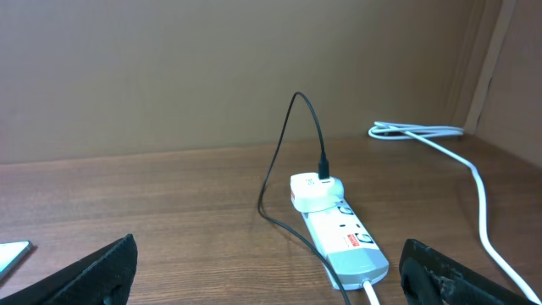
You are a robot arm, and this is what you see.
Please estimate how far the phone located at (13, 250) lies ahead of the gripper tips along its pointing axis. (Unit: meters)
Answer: 0.195 meters
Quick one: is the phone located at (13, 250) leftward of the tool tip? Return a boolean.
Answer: true
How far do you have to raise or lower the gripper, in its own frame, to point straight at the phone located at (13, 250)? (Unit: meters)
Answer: down 0.193 meters
